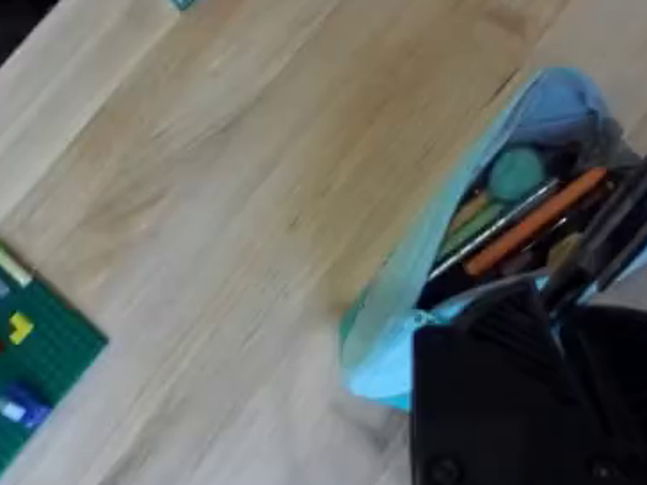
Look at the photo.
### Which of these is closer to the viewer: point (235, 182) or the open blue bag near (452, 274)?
open blue bag near (452, 274)

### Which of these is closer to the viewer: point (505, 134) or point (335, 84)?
point (505, 134)

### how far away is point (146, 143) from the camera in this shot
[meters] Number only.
0.499

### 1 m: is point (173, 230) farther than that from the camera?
no

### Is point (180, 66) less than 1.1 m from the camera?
yes

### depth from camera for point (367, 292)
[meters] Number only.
0.441

